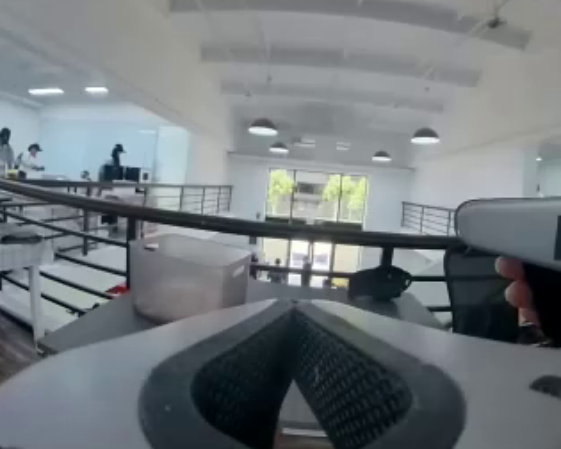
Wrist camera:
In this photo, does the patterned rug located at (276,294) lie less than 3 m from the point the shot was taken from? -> No patterned rug in view, so I can't say.
